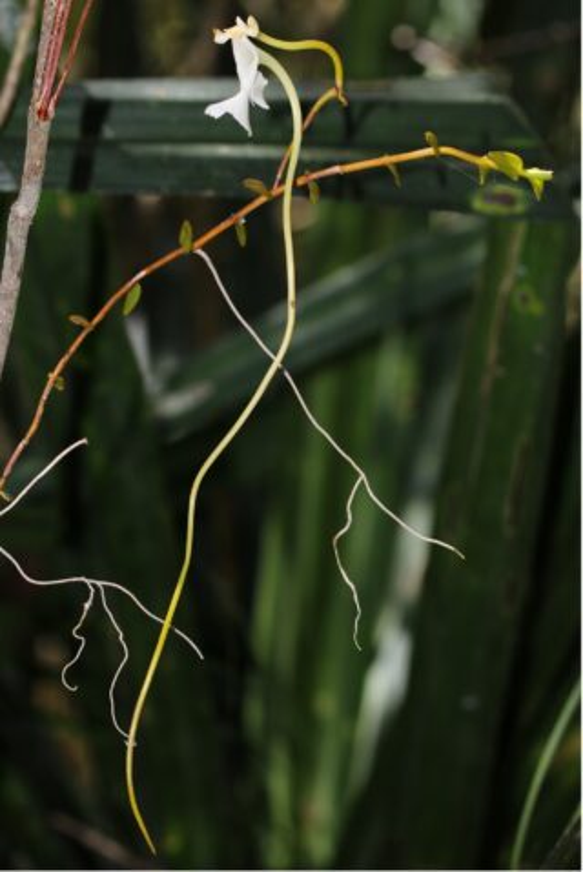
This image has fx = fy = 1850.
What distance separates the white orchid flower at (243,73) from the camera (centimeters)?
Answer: Roughly 56.9 cm.
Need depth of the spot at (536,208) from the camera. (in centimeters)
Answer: Its depth is about 79.5 cm.
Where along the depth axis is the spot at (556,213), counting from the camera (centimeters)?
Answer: About 79.5 cm from the camera.
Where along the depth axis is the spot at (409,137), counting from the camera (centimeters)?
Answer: Approximately 79.6 cm.
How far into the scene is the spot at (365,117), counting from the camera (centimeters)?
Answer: It's about 79.2 cm away.
